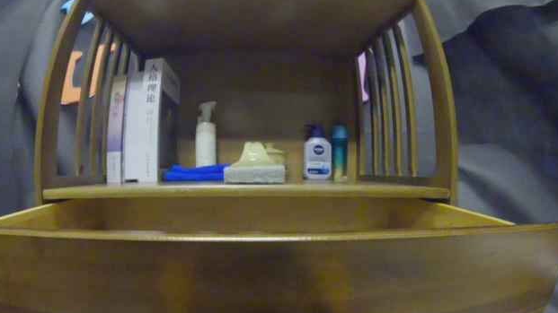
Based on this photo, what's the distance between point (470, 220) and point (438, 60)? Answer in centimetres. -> Looks like 28.5 centimetres.
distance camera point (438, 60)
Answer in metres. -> It's 0.369 metres away.
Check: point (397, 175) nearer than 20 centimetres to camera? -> No
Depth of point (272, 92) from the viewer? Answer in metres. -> Somewhere near 0.665 metres.
